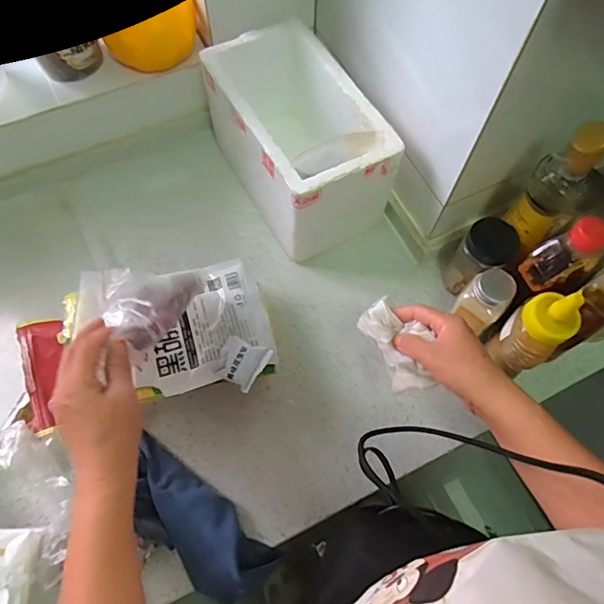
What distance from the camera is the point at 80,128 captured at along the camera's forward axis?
2.196 feet

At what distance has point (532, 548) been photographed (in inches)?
9.99

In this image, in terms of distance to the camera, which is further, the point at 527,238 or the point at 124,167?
the point at 124,167

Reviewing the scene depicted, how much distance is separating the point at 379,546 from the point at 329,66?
21.30 inches

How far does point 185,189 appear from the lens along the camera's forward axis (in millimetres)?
710

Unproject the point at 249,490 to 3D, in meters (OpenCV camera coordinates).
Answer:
(-0.060, 0.217, 0.543)

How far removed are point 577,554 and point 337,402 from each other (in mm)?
349

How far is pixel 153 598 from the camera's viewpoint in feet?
1.613

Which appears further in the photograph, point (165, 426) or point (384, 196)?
point (384, 196)

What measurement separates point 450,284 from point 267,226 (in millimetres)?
266

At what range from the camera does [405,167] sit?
612 millimetres

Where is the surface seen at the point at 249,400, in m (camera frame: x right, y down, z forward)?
(-0.064, 0.121, 0.581)

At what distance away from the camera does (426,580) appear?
10.88 inches

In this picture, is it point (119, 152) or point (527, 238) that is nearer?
point (527, 238)

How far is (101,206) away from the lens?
2.273 feet

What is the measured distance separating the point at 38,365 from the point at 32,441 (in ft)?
0.274

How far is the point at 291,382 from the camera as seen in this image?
593 mm

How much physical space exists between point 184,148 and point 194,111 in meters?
0.054

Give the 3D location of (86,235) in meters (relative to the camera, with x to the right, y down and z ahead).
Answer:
(-0.299, -0.092, 0.655)

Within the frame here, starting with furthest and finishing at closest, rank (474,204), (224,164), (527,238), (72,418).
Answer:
(224,164)
(474,204)
(527,238)
(72,418)

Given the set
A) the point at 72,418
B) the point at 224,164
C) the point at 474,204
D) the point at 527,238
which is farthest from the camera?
the point at 224,164

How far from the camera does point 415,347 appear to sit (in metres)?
0.461

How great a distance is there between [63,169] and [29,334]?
10.57 inches
